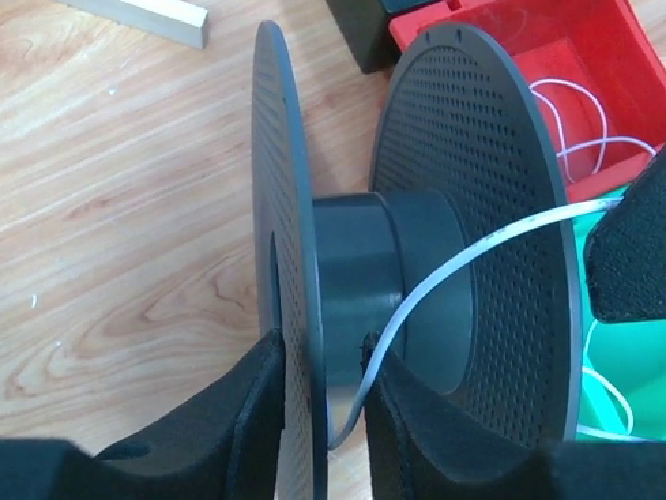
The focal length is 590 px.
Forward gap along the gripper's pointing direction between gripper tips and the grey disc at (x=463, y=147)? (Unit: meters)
0.076 metres
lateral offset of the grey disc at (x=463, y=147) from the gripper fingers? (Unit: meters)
0.046 metres to the right
